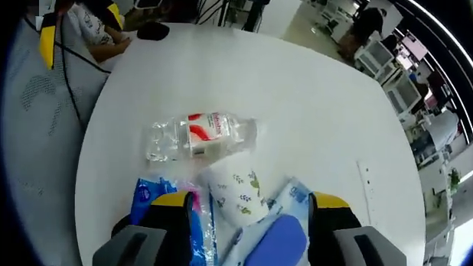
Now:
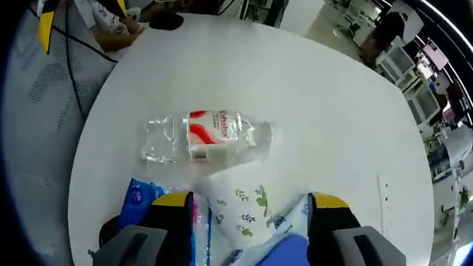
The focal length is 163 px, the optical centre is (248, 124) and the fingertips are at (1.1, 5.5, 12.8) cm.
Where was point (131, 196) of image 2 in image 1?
[139, 195]
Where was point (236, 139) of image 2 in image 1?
[228, 135]
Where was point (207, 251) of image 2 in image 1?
[213, 235]
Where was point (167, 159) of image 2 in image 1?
[169, 157]
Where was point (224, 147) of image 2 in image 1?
[218, 142]
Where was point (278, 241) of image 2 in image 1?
[272, 221]
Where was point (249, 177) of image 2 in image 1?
[243, 164]
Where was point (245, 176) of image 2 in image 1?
[239, 163]
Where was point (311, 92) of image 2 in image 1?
[291, 91]
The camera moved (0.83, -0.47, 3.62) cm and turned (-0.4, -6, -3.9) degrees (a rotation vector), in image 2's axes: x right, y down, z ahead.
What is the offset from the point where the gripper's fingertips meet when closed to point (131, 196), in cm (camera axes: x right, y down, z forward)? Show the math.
In image 1: (139, 195)
Lens distortion: too large to triangulate
Depth by eye ≈ 13.9 cm
Right of the camera ≈ -13.8 cm
Down from the camera ≈ 8.5 cm
Offset = (right, down, depth) − fingertips = (-13.8, 8.5, 13.9) − (1.1, 5.5, 12.8) = (-14.9, 3.0, 1.1) cm
Would the fingertips close on that exact spot? no
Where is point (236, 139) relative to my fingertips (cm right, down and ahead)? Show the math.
In image 1: (228, 135)
Lens distortion: small
Corrected for the turn = (228, 135) rotated by (0.4, 6, 3.9) degrees = (245, 133)
Shift in x = 245 − 236 = 9 px, too small to triangulate
Depth by eye ≈ 16.8 cm
Right of the camera = (x − centre x) × depth / focal length = (236 − 248) × 16.8 / 163 = -1.2 cm
Down from the camera = (y − centre y) × depth / focal length = (139 − 124) × 16.8 / 163 = 1.5 cm
Offset = (right, down, depth) − fingertips = (-1.2, 1.5, 16.8) − (1.1, 5.5, 12.8) = (-2.3, -4.0, 4.0) cm
Would the fingertips close on that exact spot? no
